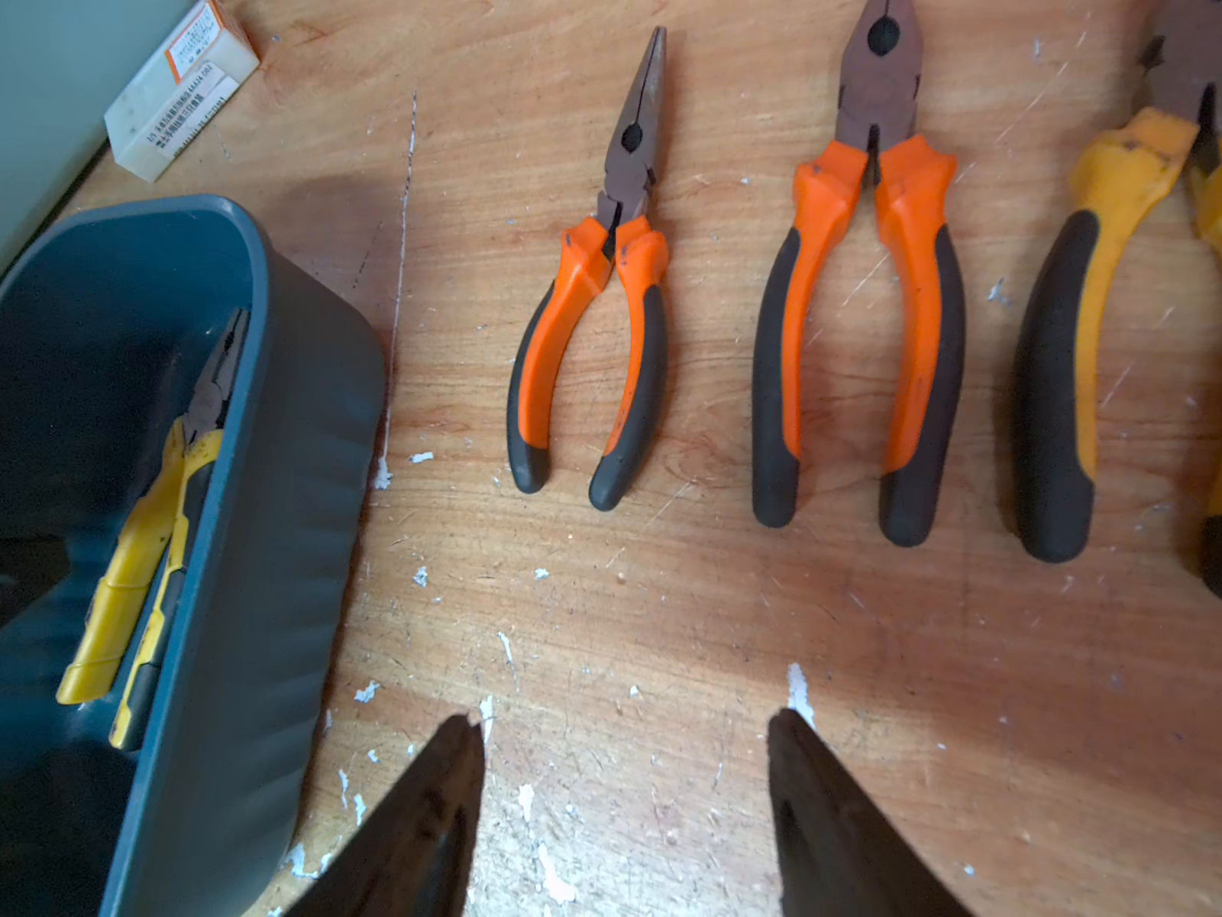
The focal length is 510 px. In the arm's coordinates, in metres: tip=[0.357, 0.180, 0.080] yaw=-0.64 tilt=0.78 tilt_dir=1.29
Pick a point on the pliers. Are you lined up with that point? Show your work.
Pliers: at (877, 150)
Spot straight below the gripper: (696, 684)
Offset right in the image ≈ 0.064 m
Offset up in the image ≈ 0.147 m
Image right, in the arm's axes = (cos(yaw), sin(yaw)) = (cos(-0.64), sin(-0.64)) = (0.802, -0.597)
Image up, in the arm's axes = (-sin(yaw), cos(yaw)) = (0.597, 0.802)
Move = offset right × image right + offset up × image up = 0.064 × (0.802, -0.597) + 0.147 × (0.597, 0.802) = (0.139, 0.080) m
Goal = tip + move = (0.357, 0.180) + (0.139, 0.080) = (0.496, 0.260) m
Length of the move = √(0.139² + 0.080²) = 0.160 m
Lined up (within 0.02 m)? 0.160 ≥ 0.02, so no
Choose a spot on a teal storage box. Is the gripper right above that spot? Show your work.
Teal storage box: at (48, 823)
Spot straight below the gripper: (696, 684)
Offset right in the image ≈ -0.264 m
Offset up in the image ≈ -0.062 m
Image right, in the arm's axes = (cos(yaw), sin(yaw)) = (cos(-0.64), sin(-0.64)) = (0.802, -0.597)
Image up, in the arm's axes = (-sin(yaw), cos(yaw)) = (0.597, 0.802)
Move = offset right × image right + offset up × image up = -0.264 × (0.802, -0.597) + (-0.062) × (0.597, 0.802) = (-0.249, 0.108) m
Goal = tip + move = (0.357, 0.180) + (-0.249, 0.108) = (0.108, 0.288) m
Length of the move = √((-0.249)² + 0.108²) = 0.271 m
Lined up (within 0.02 m)? 0.271 ≥ 0.02, so no
